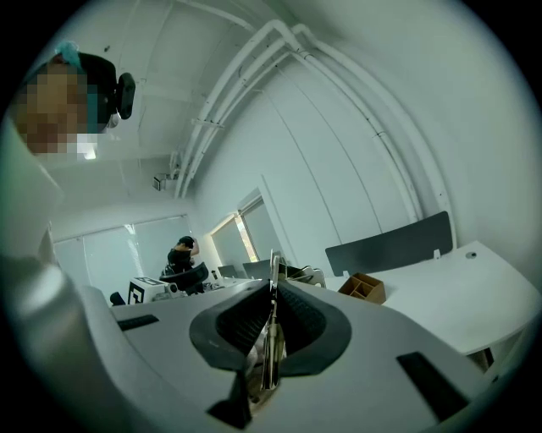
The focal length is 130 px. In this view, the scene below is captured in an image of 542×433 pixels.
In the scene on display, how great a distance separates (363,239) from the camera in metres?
0.693

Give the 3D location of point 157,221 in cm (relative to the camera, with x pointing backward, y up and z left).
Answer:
(-228.1, -11.6, 251.2)

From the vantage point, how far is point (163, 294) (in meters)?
0.173

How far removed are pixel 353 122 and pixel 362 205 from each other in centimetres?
59.4

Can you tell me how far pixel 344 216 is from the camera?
872 millimetres

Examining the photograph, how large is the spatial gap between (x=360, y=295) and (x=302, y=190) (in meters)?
0.843

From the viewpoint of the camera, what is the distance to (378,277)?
612 millimetres

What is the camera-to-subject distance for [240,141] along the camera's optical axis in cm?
147.2

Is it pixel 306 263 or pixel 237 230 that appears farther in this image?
pixel 237 230

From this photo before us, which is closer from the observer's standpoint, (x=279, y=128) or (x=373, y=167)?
(x=373, y=167)

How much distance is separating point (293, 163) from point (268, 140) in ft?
1.333

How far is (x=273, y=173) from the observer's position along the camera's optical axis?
121.9cm

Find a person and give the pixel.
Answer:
[183, 254]

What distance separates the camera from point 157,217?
7.522 feet

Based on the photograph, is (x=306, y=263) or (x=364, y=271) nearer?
(x=364, y=271)

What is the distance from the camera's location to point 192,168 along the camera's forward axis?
78.20 inches

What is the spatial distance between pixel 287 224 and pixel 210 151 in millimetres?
1931

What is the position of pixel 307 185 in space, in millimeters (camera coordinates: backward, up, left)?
(-1019, 251, -298)
